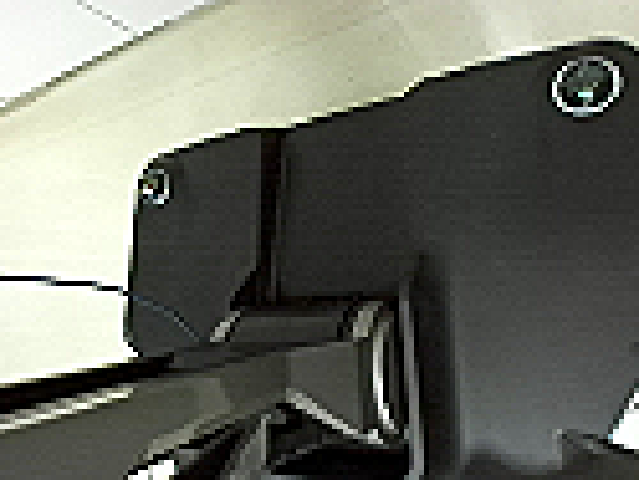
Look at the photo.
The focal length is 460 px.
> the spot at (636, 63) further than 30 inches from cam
no
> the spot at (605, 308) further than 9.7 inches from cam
yes
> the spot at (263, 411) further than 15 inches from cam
no
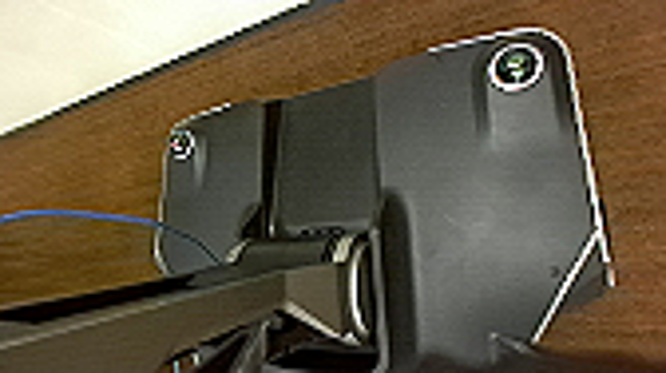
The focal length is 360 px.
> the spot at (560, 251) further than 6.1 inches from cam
yes
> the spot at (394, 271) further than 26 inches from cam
no
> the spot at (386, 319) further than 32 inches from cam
no
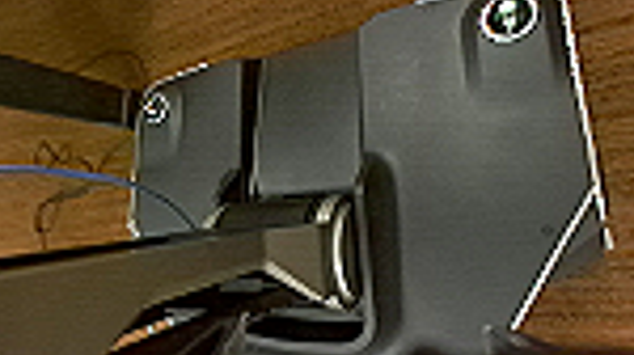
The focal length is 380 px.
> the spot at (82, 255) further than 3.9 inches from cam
yes
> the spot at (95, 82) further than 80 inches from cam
no
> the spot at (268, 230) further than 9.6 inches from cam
yes
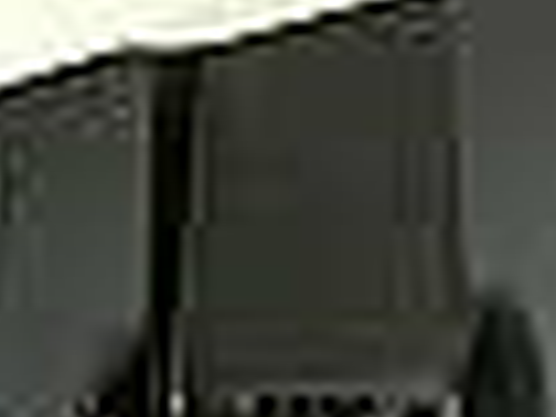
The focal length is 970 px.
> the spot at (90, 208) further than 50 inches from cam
no
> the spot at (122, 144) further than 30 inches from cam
no
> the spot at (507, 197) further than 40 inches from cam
no
